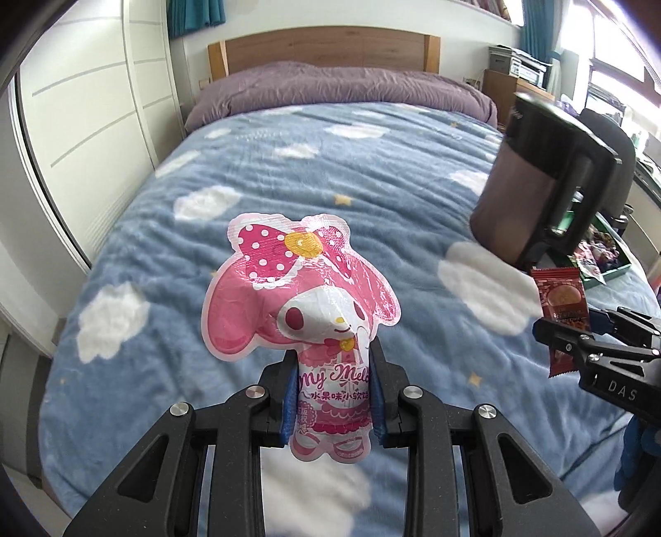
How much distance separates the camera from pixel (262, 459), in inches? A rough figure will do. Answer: The depth is 7 in.
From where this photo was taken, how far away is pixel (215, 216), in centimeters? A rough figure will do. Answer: Looks like 38 cm.
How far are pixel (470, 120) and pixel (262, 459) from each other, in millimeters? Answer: Around 1329 mm.
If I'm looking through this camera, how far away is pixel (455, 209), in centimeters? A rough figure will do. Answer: Roughly 38 cm from the viewpoint.
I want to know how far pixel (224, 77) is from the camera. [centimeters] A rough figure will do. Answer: Around 98 cm.
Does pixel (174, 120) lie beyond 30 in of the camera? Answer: yes
